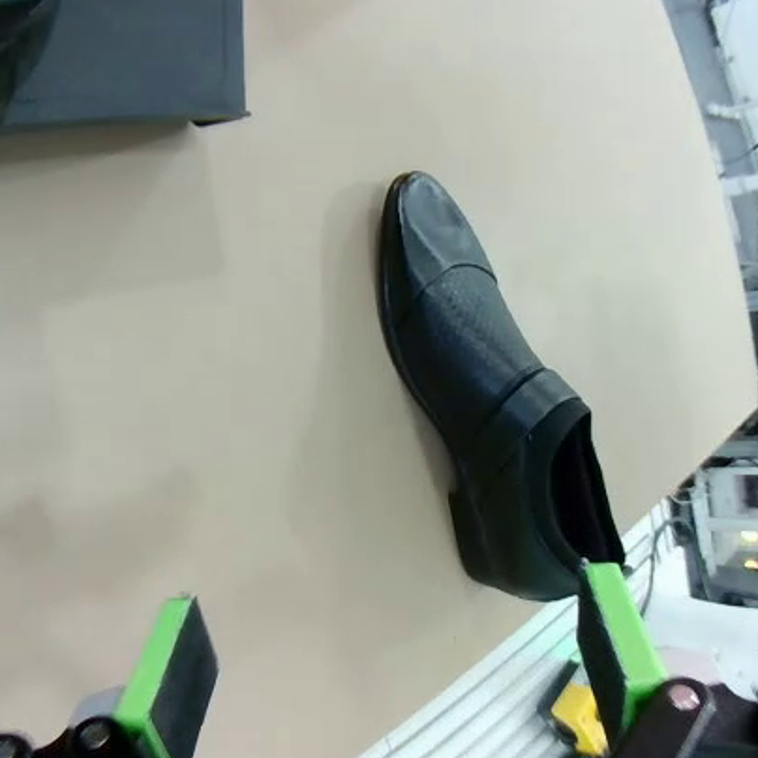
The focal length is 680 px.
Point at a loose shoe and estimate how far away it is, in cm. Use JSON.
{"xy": [494, 398], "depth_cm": 37.0}
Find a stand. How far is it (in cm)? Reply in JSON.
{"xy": [139, 59], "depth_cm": 24.0}
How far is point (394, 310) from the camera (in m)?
0.391
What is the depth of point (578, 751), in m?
0.722
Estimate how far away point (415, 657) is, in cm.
40.9
